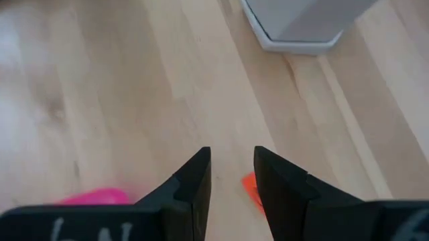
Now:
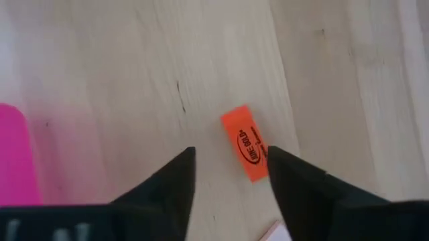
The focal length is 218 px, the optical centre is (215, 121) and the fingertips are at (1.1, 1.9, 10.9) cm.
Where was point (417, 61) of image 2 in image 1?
[356, 131]
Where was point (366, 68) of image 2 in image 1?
[325, 138]
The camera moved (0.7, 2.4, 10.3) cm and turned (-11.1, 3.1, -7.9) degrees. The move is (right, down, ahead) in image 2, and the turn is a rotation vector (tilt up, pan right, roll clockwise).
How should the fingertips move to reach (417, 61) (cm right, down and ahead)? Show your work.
Same point in image 1: (356, 131)
Lens distortion: small
Corrected for the turn = (356, 131) rotated by (11.1, -3.1, 7.9) degrees = (340, 107)
Shift in x = 340 - 417 = -77 px
Pixels from centre = 340 - 215 = 125 px
Depth = (focal length · move right - pixels from centre · move ahead) / shift = (218 · 0.7 - 125 · 10.3) / (-77) = (152.6 - 1287.5) / (-77) = -1134.9 / (-77) = 14.7 cm
Right of the camera ≈ 13.8 cm
Down from the camera ≈ -4.1 cm
Offset = (right, down, depth) - fingertips = (13.8, -4.1, 14.7) - (1.1, 1.9, 10.9) = (12.7, -6.0, 3.8) cm
Would closing now pinch that exact spot? no
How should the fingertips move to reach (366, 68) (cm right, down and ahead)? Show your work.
Same point in image 1: (325, 138)
Lens distortion: small
Corrected for the turn = (325, 138) rotated by (11.1, -3.1, 7.9) degrees = (310, 110)
Shift in x = 310 - 366 = -56 px
Pixels from centre = 310 - 215 = 95 px
Depth = (focal length · move right - pixels from centre · move ahead) / shift = (218 · 0.7 - 95 · 10.3) / (-56) = (152.6 - 978.5) / (-56) = -825.9 / (-56) = 14.7 cm
Right of the camera = (x - centre x) · depth / focal length = (366 - 215) · 14.7 / 218 = 10.2 cm
Down from the camera = (y - centre y) · depth / focal length = (68 - 121) · 14.7 / 218 = -3.6 cm
Offset = (right, down, depth) - fingertips = (10.2, -3.6, 14.7) - (1.1, 1.9, 10.9) = (9.1, -5.5, 3.8) cm
Would closing now pinch that exact spot? no
